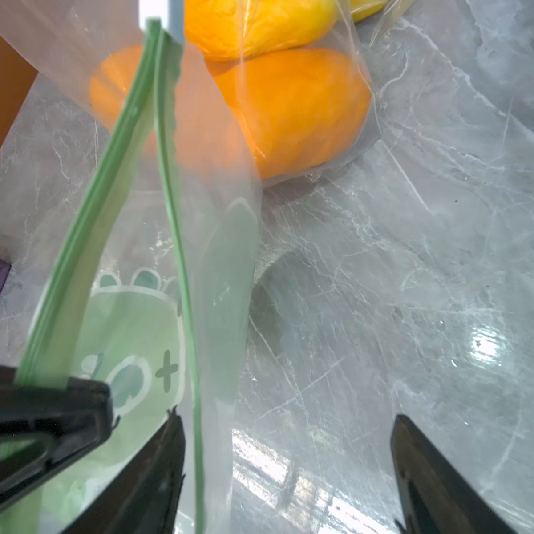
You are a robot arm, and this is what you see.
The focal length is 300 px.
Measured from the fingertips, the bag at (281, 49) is 20.6 cm away.
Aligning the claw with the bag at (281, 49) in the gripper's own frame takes 0.7 cm left and 11.6 cm up.
